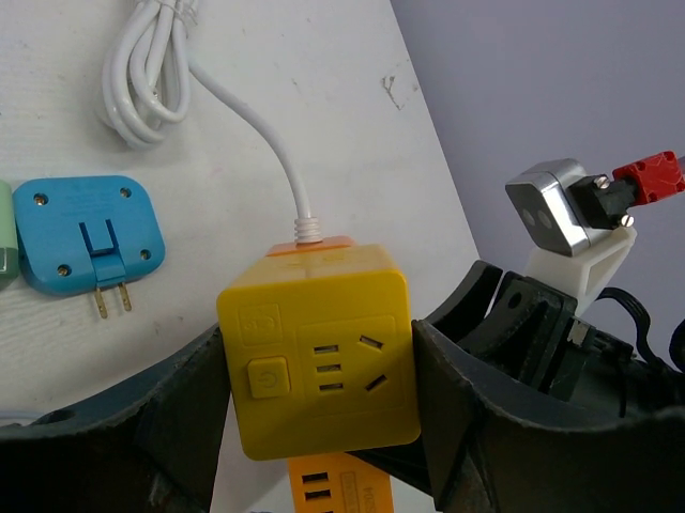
Input: Assess if the yellow cube at pixel (315, 363) is at a larger distance from the camera than the spot at pixel (572, 434).
Output: Yes.
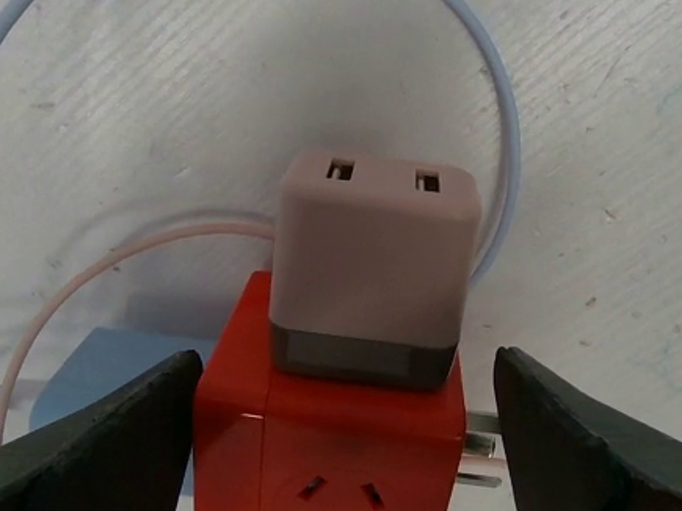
Input: Assess if the taupe plug at pixel (370, 271) is at a larger distance from the camera than the spot at pixel (108, 264).
Output: No.
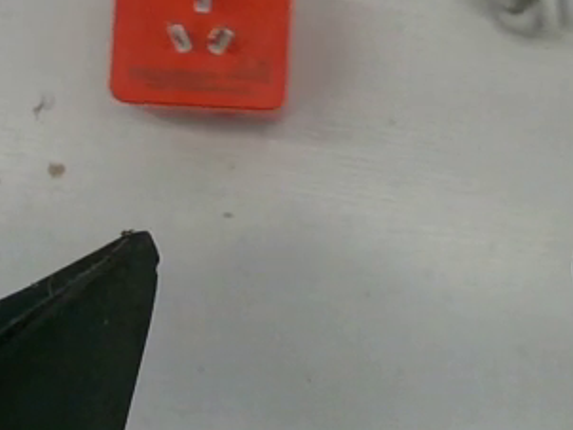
Input: Assess if the spot at pixel (101, 412) is at a larger distance from the camera than the spot at pixel (272, 315).
Output: No.
